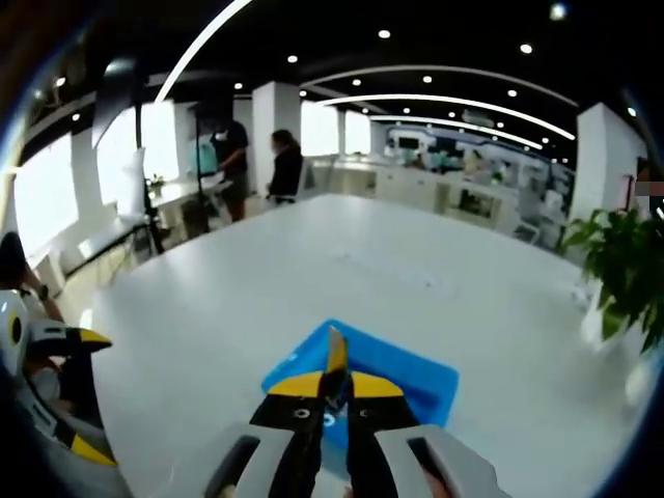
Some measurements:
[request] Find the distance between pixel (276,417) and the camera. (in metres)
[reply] approx. 0.061m
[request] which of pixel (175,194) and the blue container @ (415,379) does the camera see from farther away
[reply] pixel (175,194)
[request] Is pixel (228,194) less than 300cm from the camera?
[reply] yep
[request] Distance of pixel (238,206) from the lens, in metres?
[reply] approx. 2.209m
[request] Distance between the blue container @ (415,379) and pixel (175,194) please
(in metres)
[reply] approx. 2.299m
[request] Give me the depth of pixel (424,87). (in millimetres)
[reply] approx. 2867mm
